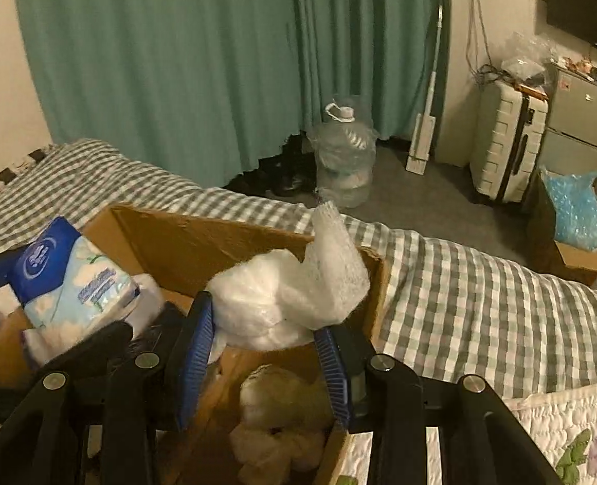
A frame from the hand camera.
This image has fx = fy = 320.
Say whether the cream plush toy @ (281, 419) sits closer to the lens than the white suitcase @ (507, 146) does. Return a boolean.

True

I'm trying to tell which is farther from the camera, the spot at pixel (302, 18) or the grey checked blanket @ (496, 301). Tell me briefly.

I'd go with the spot at pixel (302, 18).

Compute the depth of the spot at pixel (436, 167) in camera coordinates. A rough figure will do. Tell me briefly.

It's roughly 1.7m from the lens.

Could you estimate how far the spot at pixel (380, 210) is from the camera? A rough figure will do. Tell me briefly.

1.5m.

